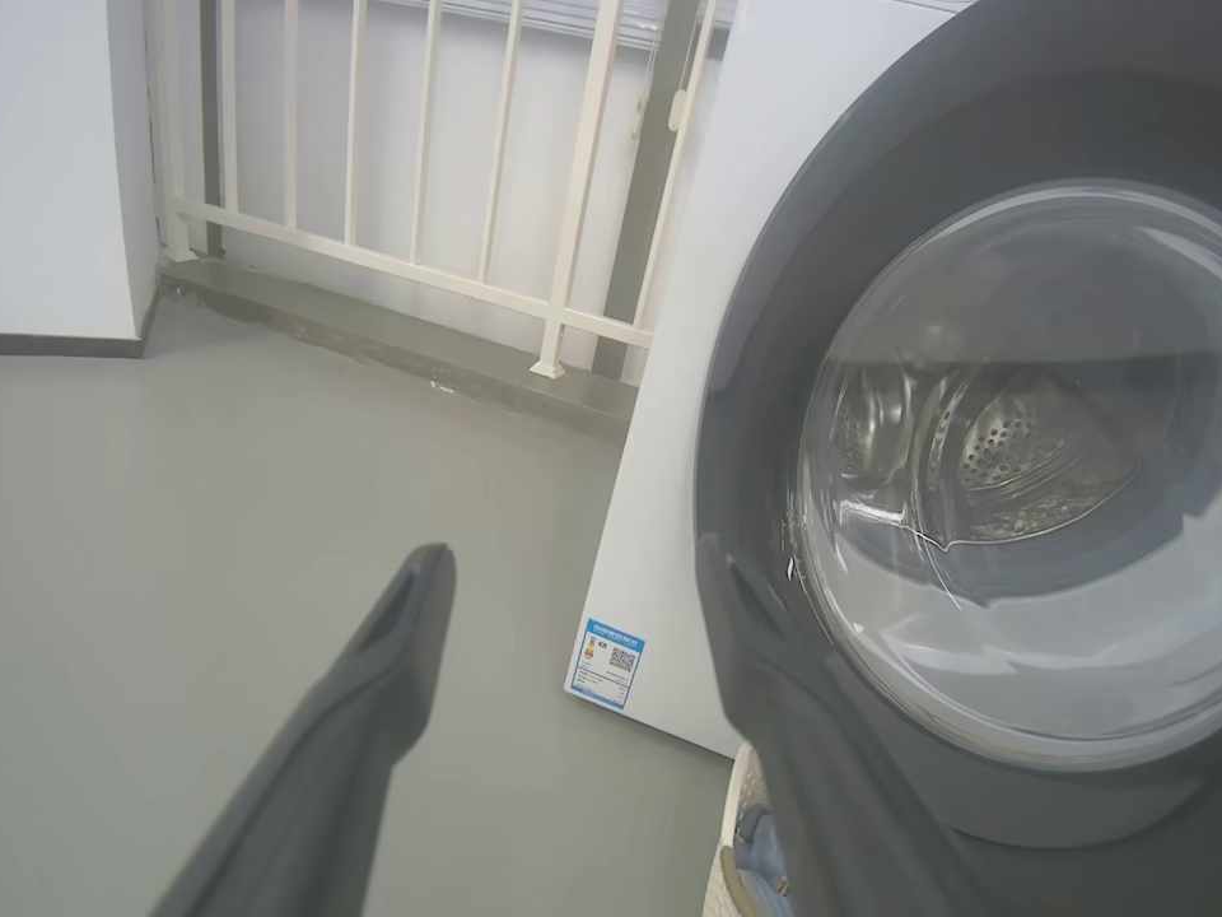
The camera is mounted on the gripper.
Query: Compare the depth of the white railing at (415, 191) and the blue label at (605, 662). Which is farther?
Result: white railing
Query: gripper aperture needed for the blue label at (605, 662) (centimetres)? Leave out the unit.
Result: 6.4
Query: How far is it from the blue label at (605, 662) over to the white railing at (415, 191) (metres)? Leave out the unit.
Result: 1.081
